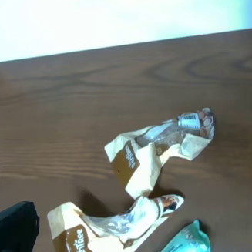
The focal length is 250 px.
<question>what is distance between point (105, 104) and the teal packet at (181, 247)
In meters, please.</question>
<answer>0.345 meters</answer>
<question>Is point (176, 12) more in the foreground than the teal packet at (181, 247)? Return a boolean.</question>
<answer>false</answer>
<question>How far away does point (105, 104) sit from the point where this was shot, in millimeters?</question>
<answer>584 millimeters</answer>
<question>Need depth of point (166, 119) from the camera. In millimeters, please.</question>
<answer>514 millimeters</answer>
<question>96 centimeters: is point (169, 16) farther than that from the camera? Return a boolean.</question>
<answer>false</answer>
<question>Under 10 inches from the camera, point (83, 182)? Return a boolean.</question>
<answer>false</answer>
